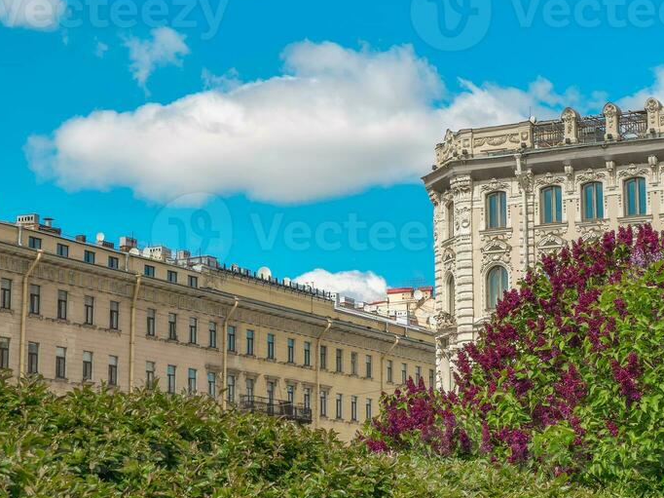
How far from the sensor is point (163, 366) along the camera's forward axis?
236 ft

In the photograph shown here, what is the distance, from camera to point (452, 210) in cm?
6305

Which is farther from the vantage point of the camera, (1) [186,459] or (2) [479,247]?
(2) [479,247]

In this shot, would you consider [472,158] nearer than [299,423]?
No

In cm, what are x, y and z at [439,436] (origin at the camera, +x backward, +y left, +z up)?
(-1897, -154, -267)

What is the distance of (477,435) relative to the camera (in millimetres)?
18214

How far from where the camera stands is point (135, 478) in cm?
662

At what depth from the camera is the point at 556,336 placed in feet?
62.2

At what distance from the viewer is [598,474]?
13.9m

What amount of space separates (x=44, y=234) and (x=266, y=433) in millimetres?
60316

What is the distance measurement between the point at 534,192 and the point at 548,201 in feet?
2.44

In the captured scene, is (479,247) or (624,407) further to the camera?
(479,247)

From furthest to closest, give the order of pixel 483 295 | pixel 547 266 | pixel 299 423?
pixel 483 295, pixel 547 266, pixel 299 423

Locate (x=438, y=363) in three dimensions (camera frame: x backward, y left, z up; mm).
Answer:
(-63084, -5061, -5414)

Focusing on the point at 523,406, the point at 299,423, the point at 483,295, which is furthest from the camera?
the point at 483,295

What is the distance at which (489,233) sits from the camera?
200 feet

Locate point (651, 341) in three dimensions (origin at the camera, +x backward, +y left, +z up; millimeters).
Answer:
(-14119, -3437, -995)

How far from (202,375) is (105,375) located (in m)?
7.93

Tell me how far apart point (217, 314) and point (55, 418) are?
229 ft

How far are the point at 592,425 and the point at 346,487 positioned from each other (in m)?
7.65

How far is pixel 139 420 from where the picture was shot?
721 cm

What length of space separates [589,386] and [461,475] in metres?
6.13

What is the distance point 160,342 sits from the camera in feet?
238
